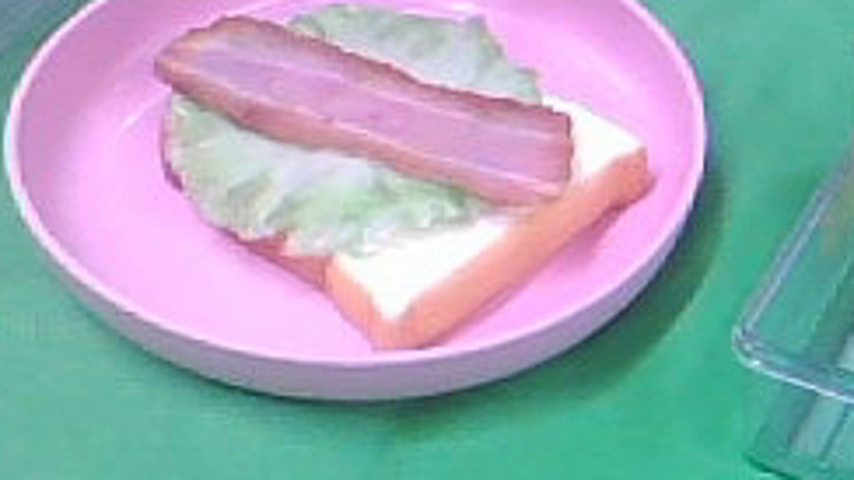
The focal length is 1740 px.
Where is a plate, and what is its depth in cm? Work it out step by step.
Position in the image: (173, 282)
Endpoints: (8, 161), (701, 161)
Size in pixels = 701 - 8 = 693 px
Actual size ~ 20.0 cm
Distance = focal length * actual size / size in pixels = 1740 * 20.0 / 693 = 50.2 cm
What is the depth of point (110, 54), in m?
0.551
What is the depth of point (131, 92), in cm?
55.1
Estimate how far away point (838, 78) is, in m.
0.594
